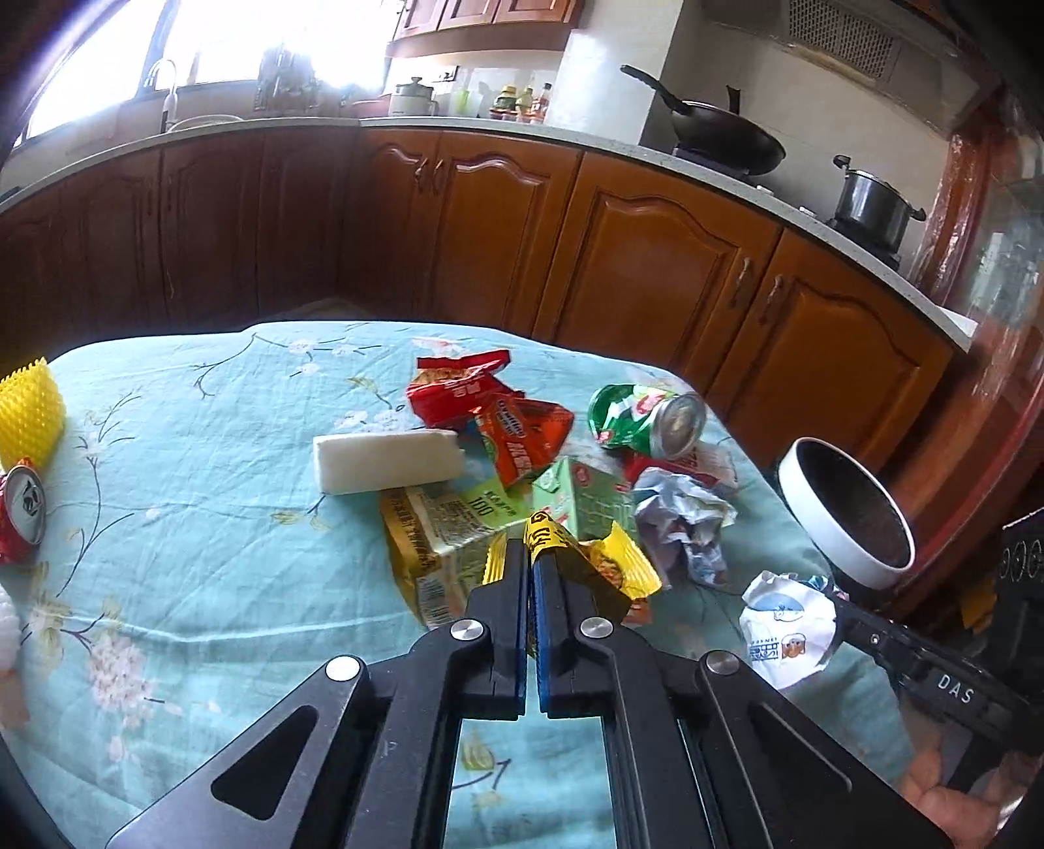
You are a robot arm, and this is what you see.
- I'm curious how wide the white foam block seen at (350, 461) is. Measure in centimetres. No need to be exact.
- approx. 3cm
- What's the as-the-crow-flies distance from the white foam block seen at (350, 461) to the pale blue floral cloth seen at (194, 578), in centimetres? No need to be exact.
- approx. 13cm
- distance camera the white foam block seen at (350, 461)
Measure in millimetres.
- approx. 223mm
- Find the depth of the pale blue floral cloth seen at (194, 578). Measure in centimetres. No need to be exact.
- approx. 17cm
